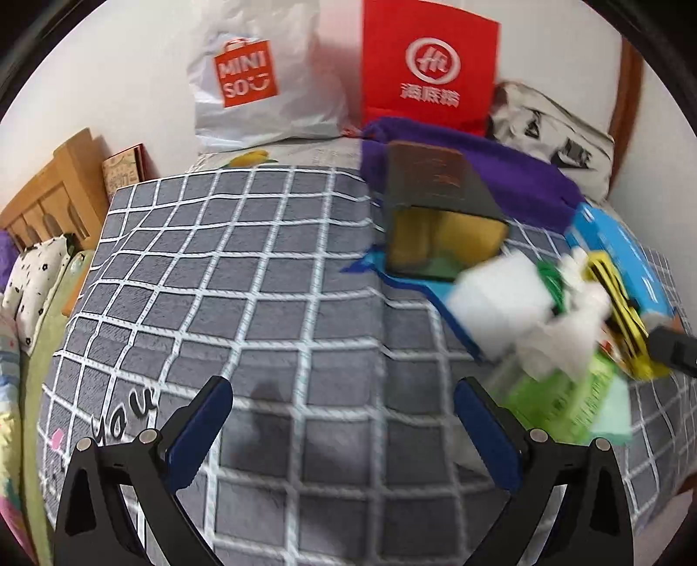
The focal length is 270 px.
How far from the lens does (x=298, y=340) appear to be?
0.153m

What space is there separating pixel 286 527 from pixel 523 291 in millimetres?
185

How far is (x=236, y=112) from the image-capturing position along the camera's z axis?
0.293 metres

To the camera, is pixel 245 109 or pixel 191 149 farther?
pixel 191 149

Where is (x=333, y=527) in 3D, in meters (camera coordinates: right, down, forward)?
(-0.005, 0.103, 0.091)

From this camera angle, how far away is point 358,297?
17.2cm

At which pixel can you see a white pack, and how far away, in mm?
[497,304], 131 mm

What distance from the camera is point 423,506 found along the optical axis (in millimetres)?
94

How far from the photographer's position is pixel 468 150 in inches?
14.27

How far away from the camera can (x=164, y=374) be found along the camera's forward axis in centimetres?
13.2

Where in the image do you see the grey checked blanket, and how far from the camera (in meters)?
[261,278], 0.185 meters

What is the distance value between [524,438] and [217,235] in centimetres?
25.1

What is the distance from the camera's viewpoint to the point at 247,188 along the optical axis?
0.247m

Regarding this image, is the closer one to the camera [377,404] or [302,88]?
[377,404]

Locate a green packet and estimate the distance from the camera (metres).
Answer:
[557, 396], 0.099 metres

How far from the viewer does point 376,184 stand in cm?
25.1

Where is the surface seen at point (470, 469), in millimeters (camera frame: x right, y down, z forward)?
(65, 87, 108)

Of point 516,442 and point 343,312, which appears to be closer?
point 516,442

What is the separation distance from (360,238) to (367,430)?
0.479 ft

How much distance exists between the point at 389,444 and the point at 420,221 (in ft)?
0.409

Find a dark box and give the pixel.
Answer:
(440,191)
